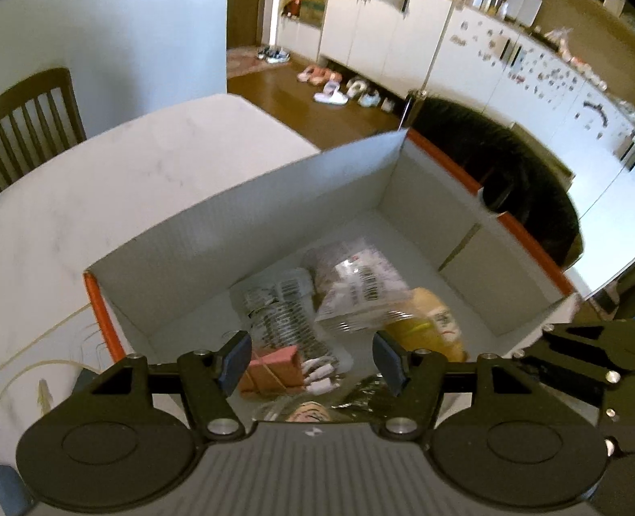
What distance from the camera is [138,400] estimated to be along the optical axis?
0.200 ft

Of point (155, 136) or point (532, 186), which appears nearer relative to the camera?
point (155, 136)

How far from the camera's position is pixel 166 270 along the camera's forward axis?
183 mm

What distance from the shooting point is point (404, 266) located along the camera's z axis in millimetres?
300

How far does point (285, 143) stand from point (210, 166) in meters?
0.107

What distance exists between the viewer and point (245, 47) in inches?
94.40

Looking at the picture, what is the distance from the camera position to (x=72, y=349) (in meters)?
0.199

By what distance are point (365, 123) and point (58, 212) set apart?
6.214 feet

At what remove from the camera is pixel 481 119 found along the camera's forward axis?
19.04 inches

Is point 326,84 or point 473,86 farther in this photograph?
point 326,84

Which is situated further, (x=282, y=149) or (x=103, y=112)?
(x=103, y=112)

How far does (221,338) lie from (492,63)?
1.792 m

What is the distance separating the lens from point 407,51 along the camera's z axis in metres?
1.535

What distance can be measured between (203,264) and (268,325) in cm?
6.9

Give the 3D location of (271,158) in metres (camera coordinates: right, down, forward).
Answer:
(-0.057, -0.125, 0.365)

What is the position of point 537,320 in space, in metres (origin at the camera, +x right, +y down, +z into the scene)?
(0.193, 0.053, 0.211)

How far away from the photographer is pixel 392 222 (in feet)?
1.078

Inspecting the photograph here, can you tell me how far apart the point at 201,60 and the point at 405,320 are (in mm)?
1183

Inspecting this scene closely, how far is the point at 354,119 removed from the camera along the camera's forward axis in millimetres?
1862

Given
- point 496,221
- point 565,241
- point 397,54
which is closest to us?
point 496,221

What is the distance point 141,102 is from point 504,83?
5.667 feet

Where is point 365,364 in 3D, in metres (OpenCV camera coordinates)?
(0.039, 0.087, 0.236)

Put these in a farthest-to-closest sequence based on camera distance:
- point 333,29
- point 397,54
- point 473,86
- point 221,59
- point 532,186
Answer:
point 333,29
point 397,54
point 473,86
point 221,59
point 532,186
